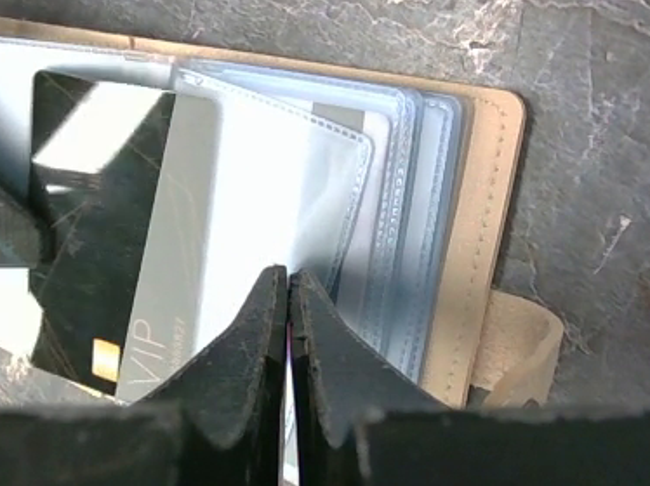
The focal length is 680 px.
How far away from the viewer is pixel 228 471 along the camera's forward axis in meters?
0.04

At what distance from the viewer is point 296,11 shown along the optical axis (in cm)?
15.7

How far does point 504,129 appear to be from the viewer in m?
0.14

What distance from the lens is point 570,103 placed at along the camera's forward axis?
0.432 feet

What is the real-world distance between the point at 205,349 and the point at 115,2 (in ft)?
0.41

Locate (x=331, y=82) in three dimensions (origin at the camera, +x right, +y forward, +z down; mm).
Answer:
(1, 146, -35)

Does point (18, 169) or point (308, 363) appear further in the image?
point (18, 169)

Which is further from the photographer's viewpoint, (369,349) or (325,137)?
(325,137)

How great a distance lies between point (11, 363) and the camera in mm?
229

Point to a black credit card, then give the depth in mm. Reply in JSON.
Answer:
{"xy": [101, 245], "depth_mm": 179}

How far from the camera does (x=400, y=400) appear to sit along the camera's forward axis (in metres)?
0.08

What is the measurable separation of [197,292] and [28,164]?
6.1 cm

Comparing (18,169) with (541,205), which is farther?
(18,169)

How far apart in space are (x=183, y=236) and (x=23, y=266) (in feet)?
0.16

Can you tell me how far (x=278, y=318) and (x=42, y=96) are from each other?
0.10 m

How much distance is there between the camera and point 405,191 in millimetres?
141

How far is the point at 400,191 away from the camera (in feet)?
0.46

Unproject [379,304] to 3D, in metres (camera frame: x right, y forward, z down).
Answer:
(0.012, 0.148, 0.013)
